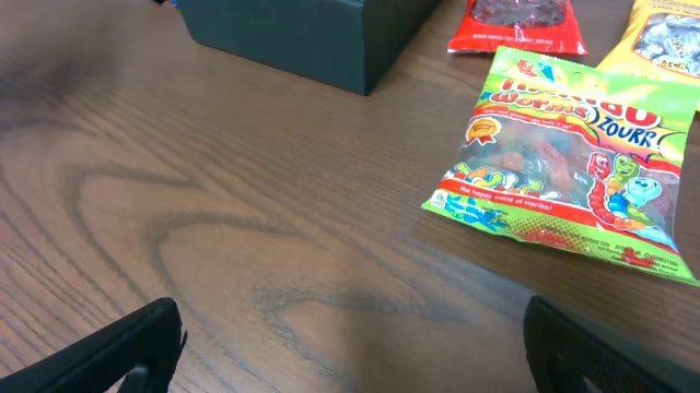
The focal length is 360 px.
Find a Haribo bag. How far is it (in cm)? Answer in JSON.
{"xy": [533, 25], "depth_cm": 30.1}
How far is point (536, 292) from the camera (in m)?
0.200
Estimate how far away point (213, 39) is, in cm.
34.8
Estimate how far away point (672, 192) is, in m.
0.217
